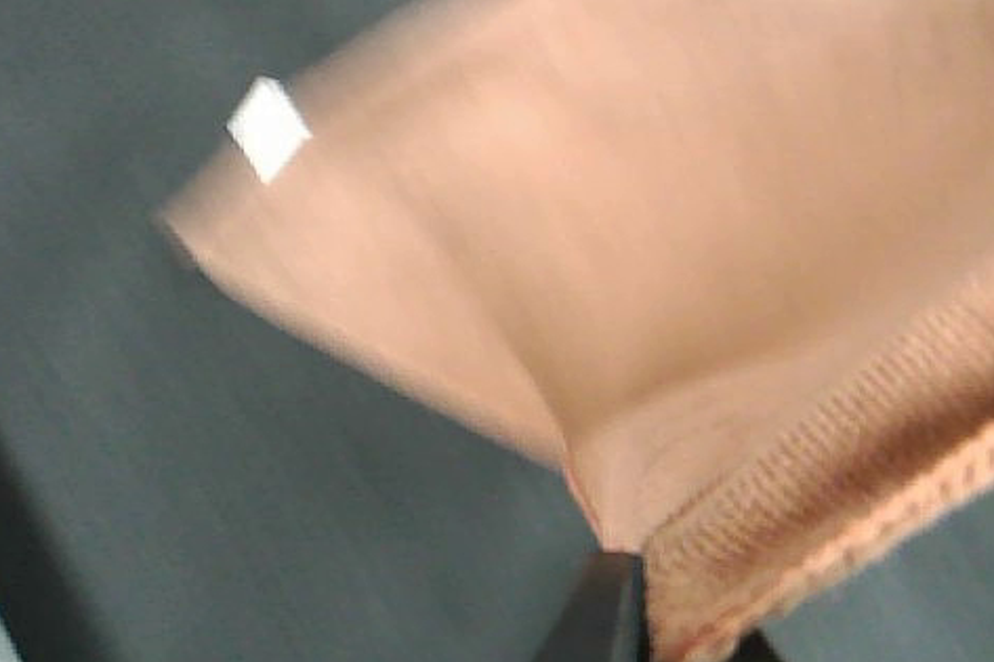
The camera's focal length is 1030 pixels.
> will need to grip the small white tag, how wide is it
2.8 cm
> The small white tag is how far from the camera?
44.6 cm
